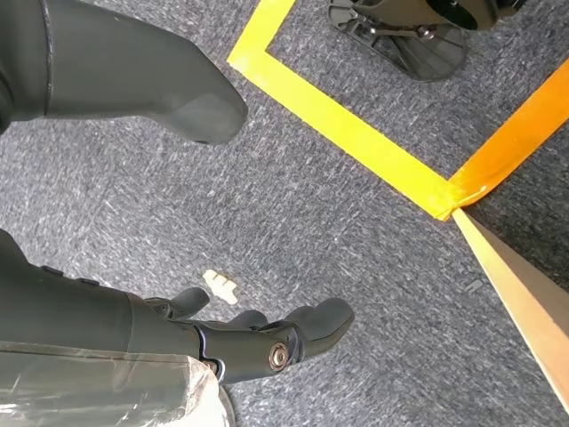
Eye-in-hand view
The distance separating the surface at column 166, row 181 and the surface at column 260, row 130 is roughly 25.9 cm.
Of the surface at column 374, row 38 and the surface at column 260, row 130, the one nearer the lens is the surface at column 374, row 38.
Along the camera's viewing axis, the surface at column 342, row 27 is 69.2 cm out.
